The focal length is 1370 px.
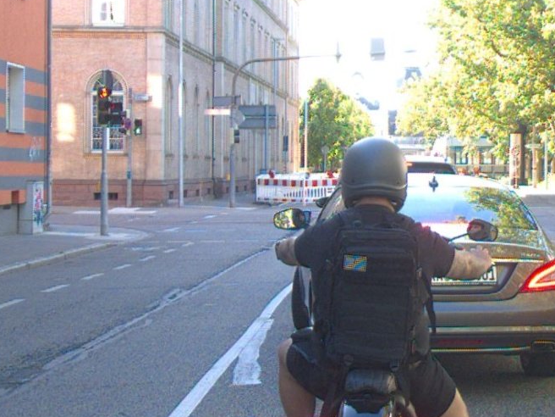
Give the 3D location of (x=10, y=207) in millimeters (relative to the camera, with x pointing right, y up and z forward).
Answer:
(-5626, 44, 30016)

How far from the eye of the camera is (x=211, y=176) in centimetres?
6059

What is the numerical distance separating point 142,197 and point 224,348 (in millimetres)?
37517

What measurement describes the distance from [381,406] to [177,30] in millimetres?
47856

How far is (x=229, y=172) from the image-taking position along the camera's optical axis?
63.9 meters

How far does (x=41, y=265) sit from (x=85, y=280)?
12.1 feet

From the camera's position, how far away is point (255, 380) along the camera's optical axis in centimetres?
995

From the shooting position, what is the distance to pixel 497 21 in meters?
74.9

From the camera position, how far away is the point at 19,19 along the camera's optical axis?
97.3ft

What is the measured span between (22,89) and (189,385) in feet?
69.8

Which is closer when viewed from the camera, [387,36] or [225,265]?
[225,265]

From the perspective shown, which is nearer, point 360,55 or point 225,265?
point 225,265

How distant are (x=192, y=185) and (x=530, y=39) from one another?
22136 millimetres

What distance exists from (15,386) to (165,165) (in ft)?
128

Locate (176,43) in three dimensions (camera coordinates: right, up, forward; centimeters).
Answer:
(-372, 584, 5152)

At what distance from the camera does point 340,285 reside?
4.97 metres

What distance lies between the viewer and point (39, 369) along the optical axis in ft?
36.2

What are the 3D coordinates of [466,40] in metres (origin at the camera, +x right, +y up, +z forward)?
(10.58, 8.99, 75.80)

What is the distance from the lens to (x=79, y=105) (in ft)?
161

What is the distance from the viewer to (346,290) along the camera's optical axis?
4954 mm
